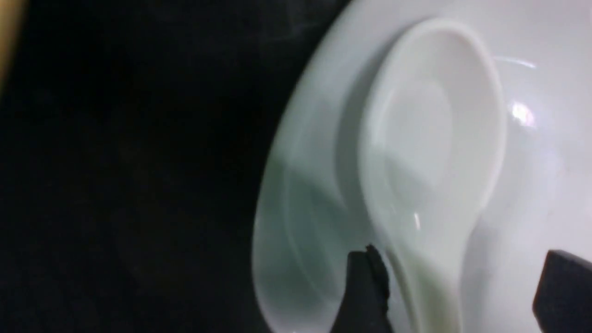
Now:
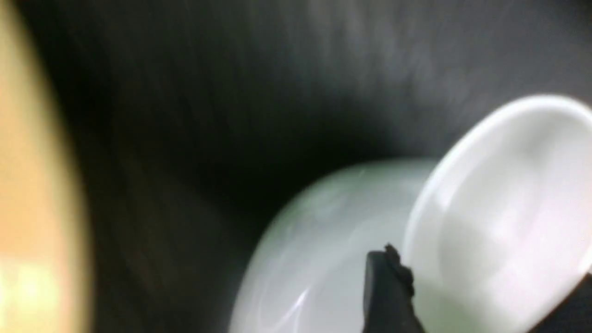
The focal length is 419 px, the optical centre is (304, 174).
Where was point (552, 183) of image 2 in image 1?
out of view
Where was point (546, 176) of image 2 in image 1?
out of view
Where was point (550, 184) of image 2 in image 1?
out of view
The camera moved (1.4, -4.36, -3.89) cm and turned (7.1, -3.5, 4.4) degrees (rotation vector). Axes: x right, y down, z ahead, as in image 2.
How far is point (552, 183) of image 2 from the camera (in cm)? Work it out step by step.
In image 1: out of view, so can't triangulate
Estimated depth ~ 12.6 cm
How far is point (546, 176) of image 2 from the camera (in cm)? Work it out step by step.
In image 1: out of view, so can't triangulate
Estimated depth ~ 12.6 cm
